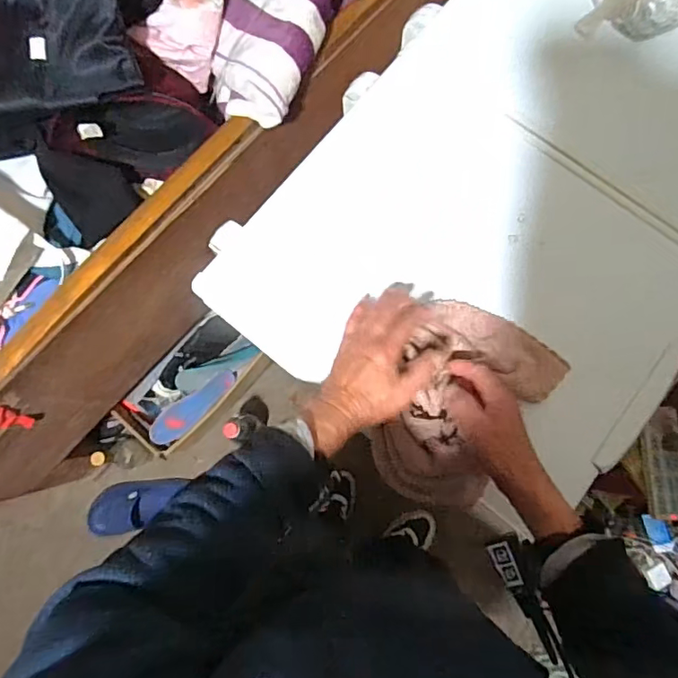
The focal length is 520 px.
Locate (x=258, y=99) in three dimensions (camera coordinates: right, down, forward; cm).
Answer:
(-10.8, -32.5, 68.5)

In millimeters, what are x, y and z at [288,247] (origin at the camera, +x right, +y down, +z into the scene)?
(-65, -120, 662)

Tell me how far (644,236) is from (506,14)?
1.132 ft

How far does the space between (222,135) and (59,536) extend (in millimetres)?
1175

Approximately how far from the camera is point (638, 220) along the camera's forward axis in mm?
627

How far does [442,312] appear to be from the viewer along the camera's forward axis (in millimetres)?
608

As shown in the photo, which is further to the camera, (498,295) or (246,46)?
(246,46)

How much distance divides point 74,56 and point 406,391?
0.623 m

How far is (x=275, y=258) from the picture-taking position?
0.658m

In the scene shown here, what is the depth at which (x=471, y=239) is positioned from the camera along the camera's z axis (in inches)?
25.31

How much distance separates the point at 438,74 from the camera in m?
0.666

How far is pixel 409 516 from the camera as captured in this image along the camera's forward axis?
4.454 ft

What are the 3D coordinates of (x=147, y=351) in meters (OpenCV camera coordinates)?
(-0.375, 0.022, 1.024)

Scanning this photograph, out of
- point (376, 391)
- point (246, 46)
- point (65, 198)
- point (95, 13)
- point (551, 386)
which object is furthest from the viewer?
point (65, 198)

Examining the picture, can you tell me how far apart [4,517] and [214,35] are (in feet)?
4.229

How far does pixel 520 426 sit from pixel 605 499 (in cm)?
110.7

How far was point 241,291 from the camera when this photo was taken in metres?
0.647

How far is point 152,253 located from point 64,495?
876mm

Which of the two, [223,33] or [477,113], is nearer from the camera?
[477,113]

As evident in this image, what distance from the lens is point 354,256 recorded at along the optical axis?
2.168ft

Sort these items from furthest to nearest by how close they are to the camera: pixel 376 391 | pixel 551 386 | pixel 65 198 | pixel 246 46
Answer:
pixel 65 198 → pixel 246 46 → pixel 551 386 → pixel 376 391

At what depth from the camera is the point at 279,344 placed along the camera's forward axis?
0.646 metres

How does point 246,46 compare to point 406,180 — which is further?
point 246,46
